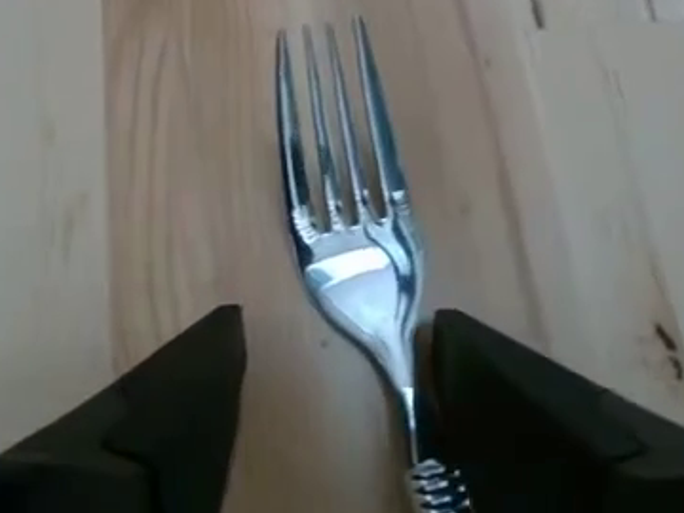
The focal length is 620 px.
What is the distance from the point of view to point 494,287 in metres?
0.107

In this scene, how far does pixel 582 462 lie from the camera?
0.066m

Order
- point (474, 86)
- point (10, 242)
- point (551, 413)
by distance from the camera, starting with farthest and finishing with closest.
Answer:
point (474, 86) > point (10, 242) > point (551, 413)

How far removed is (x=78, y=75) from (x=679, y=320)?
0.365ft

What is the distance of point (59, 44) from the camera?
0.108 meters

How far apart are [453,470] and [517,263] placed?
0.117ft

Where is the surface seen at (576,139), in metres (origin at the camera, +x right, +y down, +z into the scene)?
(0.042, -0.021, 0.115)

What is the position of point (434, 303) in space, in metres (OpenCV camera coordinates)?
(0.015, 0.008, 0.106)

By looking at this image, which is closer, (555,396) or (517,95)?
(555,396)

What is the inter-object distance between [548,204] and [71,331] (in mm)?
82

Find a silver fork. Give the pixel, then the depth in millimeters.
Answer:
(358, 276), 106 millimeters

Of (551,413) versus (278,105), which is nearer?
(551,413)

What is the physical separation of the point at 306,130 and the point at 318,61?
13 mm

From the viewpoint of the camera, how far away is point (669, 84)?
12.1 cm

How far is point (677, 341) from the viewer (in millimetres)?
109

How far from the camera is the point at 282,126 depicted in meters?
0.107

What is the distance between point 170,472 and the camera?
0.064 m

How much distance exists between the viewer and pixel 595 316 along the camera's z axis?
0.354 ft
